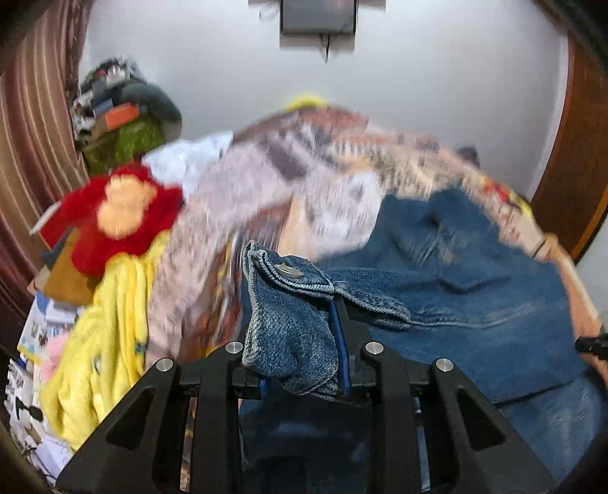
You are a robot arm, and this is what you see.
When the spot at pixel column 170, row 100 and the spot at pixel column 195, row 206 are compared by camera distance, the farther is the spot at pixel column 170, row 100.
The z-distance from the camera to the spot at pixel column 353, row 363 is 7.1 cm.
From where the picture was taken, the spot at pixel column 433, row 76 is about 99.3 cm away.
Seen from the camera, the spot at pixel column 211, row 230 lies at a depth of 34.9 cm.
